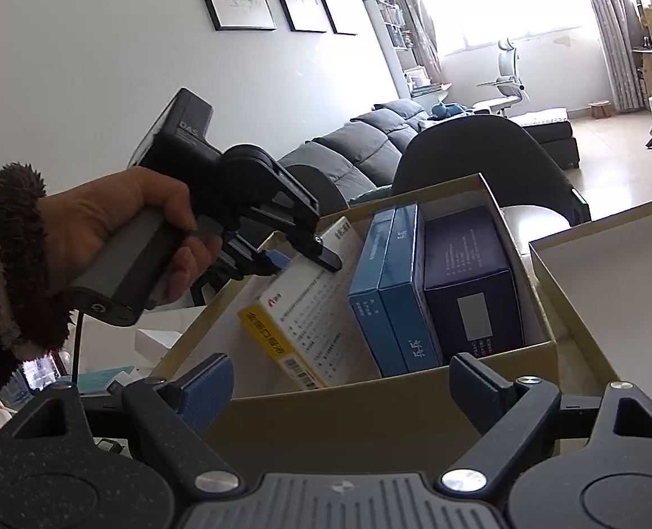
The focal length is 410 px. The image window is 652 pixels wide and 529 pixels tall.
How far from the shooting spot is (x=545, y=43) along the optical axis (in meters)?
3.495

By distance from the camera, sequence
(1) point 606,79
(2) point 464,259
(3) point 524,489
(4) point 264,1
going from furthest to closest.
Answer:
1. (1) point 606,79
2. (4) point 264,1
3. (2) point 464,259
4. (3) point 524,489

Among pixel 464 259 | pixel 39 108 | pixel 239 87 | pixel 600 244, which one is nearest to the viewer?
pixel 464 259

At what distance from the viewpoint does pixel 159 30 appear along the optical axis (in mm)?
1227

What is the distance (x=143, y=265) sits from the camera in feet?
0.687

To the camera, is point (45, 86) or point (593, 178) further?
point (593, 178)

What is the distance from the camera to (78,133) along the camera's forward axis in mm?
939

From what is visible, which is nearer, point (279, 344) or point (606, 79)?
point (279, 344)

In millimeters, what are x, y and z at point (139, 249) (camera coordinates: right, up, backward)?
(-99, 8, -210)

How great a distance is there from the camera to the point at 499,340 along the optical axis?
304mm

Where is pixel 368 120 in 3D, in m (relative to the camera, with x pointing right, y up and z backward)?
(0.253, 0.875, -2.462)

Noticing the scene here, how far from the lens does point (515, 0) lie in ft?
11.185

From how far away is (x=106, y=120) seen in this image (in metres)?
1.028

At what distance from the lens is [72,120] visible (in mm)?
923

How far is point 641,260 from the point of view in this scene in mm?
330

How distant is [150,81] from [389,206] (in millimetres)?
1116

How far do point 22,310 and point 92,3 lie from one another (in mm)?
1291

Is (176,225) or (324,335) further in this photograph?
(324,335)

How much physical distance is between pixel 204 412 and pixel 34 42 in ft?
3.945

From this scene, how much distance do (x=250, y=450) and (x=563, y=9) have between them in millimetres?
4771

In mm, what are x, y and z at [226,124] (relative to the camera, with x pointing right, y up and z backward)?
(-379, 527, -1506)

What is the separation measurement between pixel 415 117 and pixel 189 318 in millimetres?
2800

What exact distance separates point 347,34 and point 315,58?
0.757m
